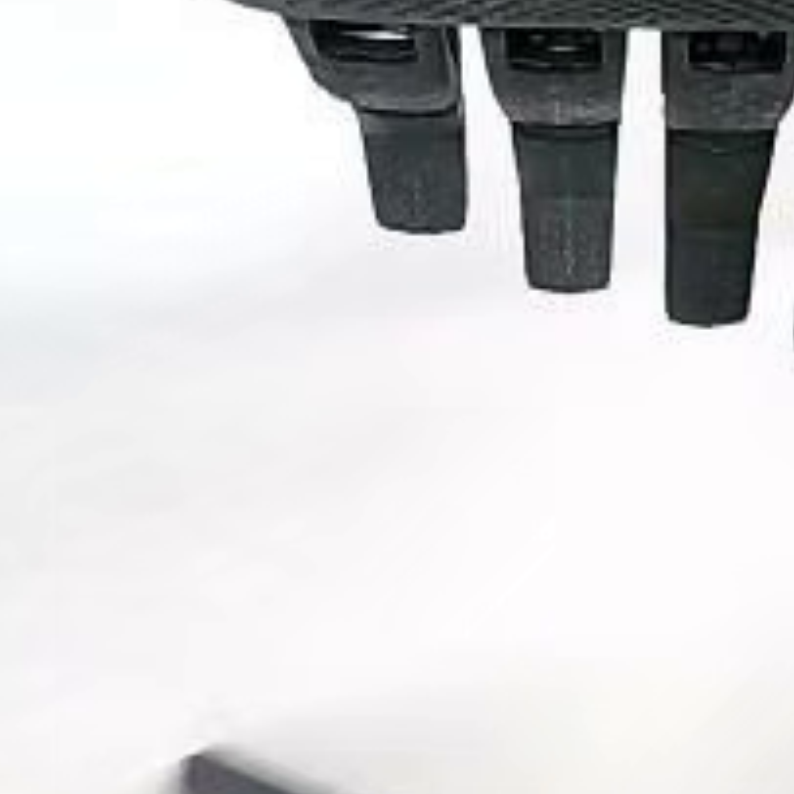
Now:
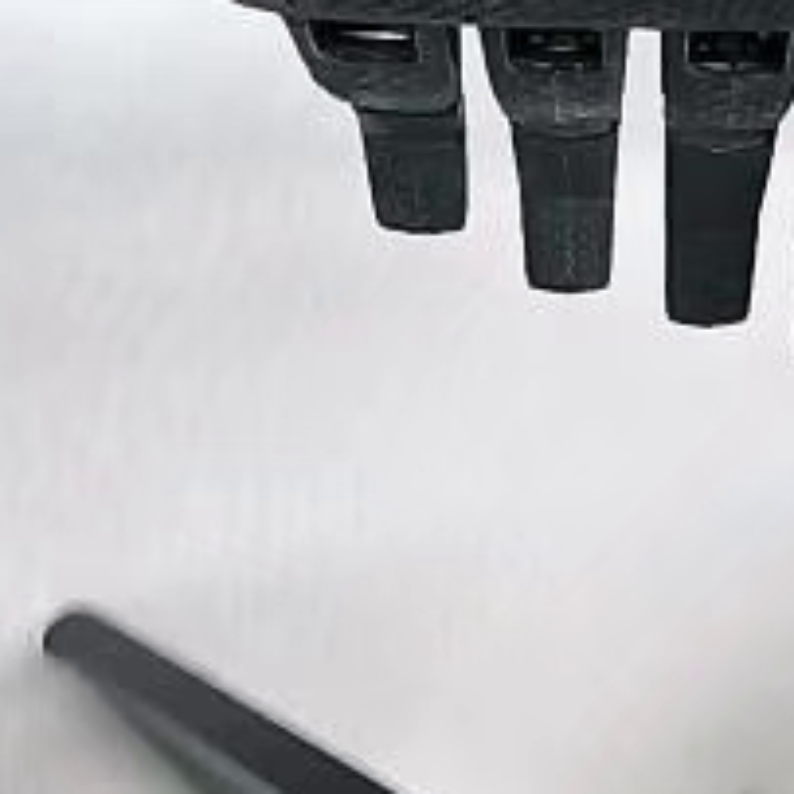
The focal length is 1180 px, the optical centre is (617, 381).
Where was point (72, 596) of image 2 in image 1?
[197, 742]
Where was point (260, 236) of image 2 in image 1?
[346, 367]
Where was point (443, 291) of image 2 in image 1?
[519, 405]
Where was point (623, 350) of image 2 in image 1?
[694, 448]
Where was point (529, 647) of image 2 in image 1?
[637, 759]
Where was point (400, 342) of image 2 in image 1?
[484, 458]
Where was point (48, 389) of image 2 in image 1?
[163, 533]
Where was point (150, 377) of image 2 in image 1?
[255, 513]
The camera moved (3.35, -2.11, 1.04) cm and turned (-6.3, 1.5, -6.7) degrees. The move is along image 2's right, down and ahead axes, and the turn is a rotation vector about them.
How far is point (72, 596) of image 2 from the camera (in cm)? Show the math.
In image 1: (197, 742)
Lens distortion: small
Corrected for the turn = (197, 742) rotated by (6.3, -1.5, 6.7) degrees = (141, 555)
Disparity in x = 141 - 72 = 69 px
Pixels from centre = 141 - 617 = -476 px
Depth = (focal length · move right - pixels from centre · move ahead) / disparity = (1180 · 3.35 - (-476) · 1.04) / 69 = (3953 - (-495.04)) / 69 = 4448.04 / 69 = 64.5 cm
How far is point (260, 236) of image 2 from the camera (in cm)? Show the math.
In image 1: (346, 367)
Lens distortion: small
Corrected for the turn = (346, 367) rotated by (6.3, -1.5, 6.7) degrees = (322, 202)
Disparity in x = 322 - 260 = 62 px
Pixels from centre = 322 - 617 = -295 px
Depth = (focal length · move right - pixels from centre · move ahead) / disparity = (1180 · 3.35 - (-295) · 1.04) / 62 = (3953 - (-306.8)) / 62 = 4259.8 / 62 = 68.7 cm
